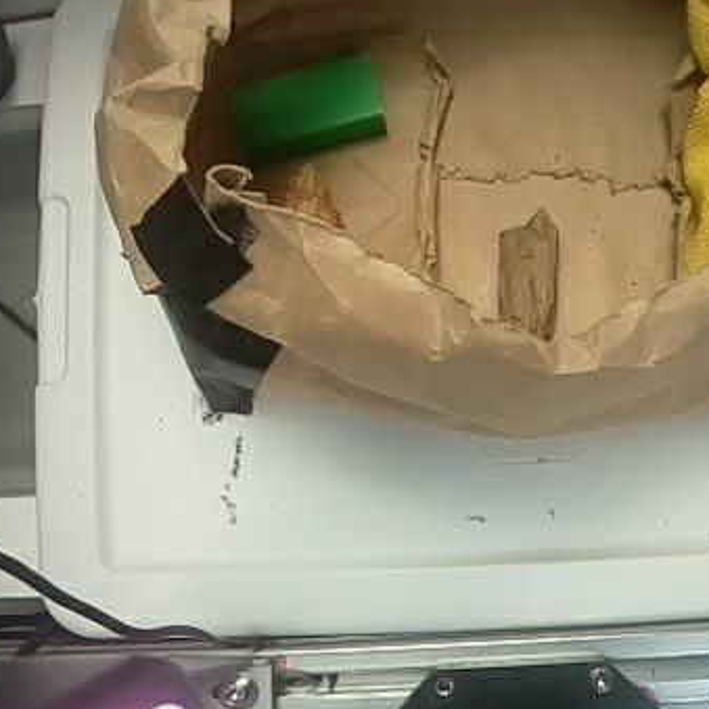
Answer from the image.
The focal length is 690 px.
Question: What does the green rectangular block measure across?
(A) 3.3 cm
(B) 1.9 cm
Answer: (A) 3.3 cm

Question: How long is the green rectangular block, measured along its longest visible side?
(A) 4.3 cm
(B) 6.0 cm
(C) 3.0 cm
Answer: (B) 6.0 cm

